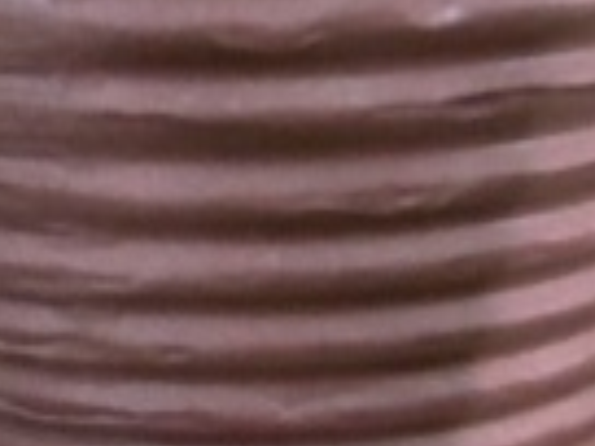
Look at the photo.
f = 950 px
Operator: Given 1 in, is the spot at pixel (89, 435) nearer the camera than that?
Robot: No.
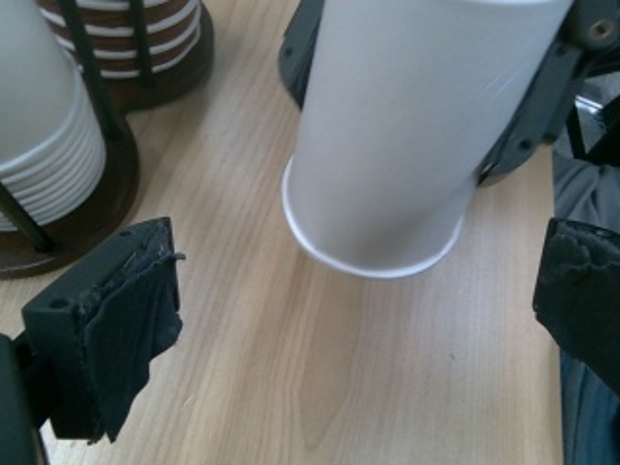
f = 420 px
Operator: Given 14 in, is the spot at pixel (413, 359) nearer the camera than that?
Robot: Yes.
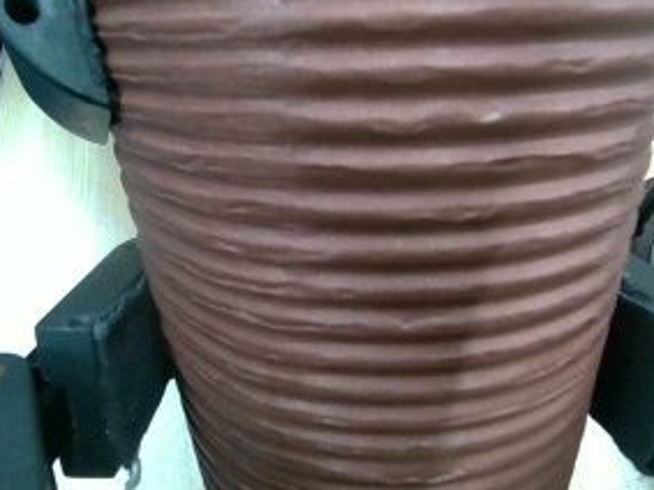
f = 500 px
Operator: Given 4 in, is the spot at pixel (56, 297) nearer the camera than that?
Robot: No.
